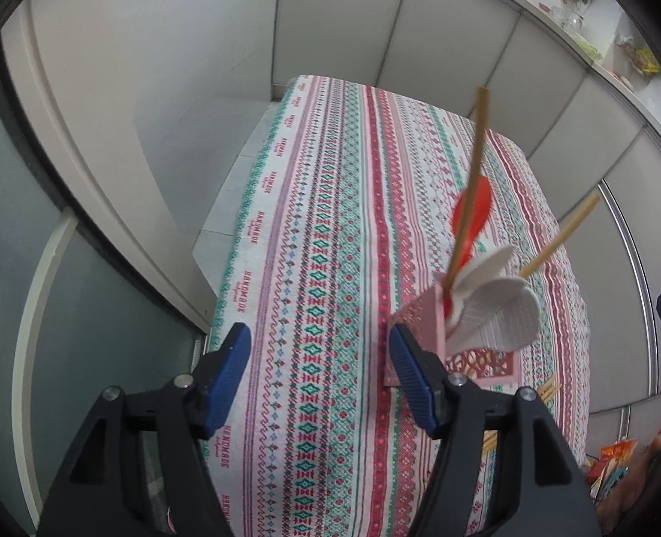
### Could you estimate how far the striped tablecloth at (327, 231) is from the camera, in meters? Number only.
0.308

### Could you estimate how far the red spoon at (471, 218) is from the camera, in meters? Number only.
0.140

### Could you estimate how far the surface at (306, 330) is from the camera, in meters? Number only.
0.250

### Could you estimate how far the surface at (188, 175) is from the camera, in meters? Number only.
0.488

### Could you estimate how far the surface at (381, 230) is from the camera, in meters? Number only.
0.328

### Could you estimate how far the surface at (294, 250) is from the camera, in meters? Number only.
0.289

